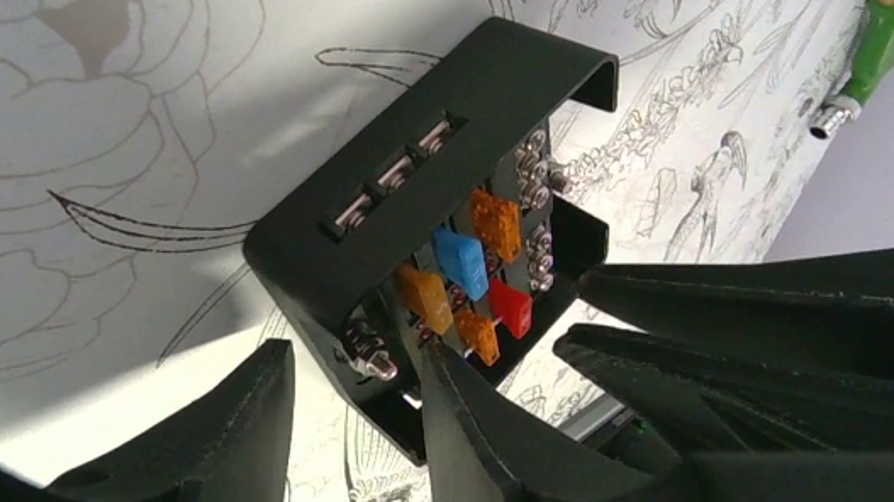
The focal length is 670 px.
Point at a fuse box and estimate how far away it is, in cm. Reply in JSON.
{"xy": [394, 228], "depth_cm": 12.8}
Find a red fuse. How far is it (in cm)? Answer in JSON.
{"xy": [511, 306], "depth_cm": 17.1}
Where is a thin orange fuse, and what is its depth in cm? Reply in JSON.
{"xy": [496, 216], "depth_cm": 14.7}
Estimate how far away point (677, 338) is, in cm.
17.8
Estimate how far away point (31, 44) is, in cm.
9.3
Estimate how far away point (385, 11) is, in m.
0.14
